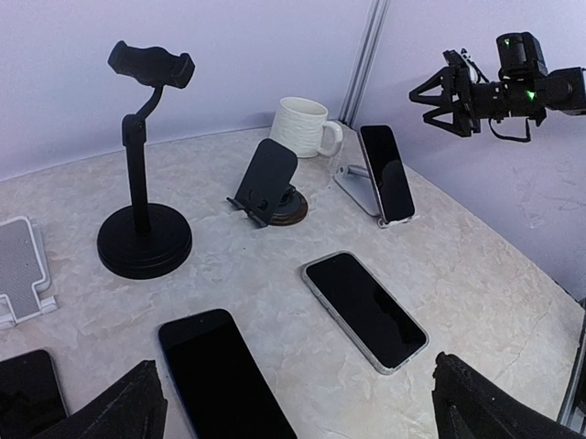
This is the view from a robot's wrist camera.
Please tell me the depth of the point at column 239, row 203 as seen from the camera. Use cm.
It's 42.8 cm away.
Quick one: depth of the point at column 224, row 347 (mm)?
It's 262 mm away.
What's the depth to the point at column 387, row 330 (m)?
0.308 m, roughly.
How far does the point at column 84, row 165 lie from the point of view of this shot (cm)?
Maybe 43.1 cm.
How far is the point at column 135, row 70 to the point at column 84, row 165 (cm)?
approx 27.4 cm
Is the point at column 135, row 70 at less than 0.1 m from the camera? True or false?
false
